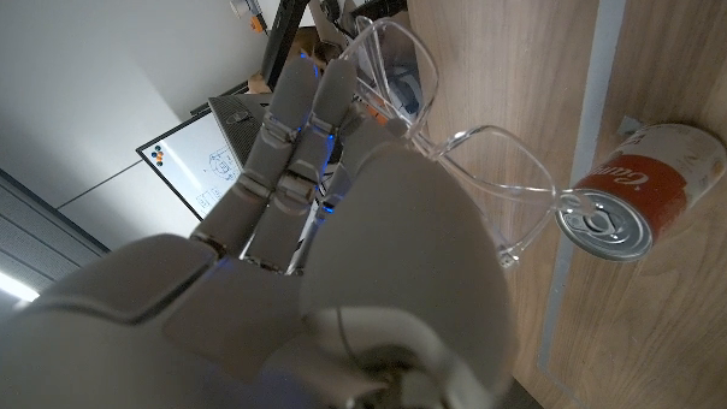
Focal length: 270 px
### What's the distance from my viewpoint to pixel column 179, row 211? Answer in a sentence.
Measured from the camera, pixel column 179, row 211 is 203 centimetres away.

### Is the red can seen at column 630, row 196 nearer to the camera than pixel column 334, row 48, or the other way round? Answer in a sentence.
In the comparison between pixel column 334, row 48 and the red can seen at column 630, row 196, the closer to the camera is the red can seen at column 630, row 196.

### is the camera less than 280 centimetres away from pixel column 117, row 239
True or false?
true

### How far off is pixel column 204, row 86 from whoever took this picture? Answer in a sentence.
The camera is separated from pixel column 204, row 86 by 180 centimetres.

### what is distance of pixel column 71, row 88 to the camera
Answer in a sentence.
From where the picture was taken, pixel column 71, row 88 is about 149 centimetres away.

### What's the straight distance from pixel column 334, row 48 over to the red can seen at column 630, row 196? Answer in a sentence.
A string stretched from pixel column 334, row 48 to the red can seen at column 630, row 196 would measure 103 centimetres.

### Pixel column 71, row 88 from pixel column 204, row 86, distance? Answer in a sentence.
The straight-line distance between pixel column 71, row 88 and pixel column 204, row 86 is 68 centimetres.

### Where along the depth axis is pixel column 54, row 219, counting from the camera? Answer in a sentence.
The z-distance from the camera to pixel column 54, row 219 is 161 centimetres.

